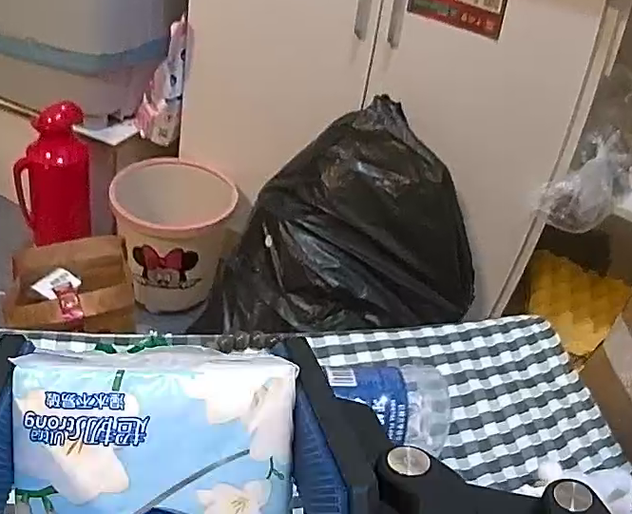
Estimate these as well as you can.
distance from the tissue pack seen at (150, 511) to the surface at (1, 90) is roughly 49.1 in
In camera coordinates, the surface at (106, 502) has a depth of 3.5 in.
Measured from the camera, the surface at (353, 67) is 35.7 in away.
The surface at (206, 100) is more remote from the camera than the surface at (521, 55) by 9.7 in.
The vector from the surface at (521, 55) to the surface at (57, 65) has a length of 32.3 in.
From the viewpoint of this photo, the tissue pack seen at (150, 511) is 3.6 in away.
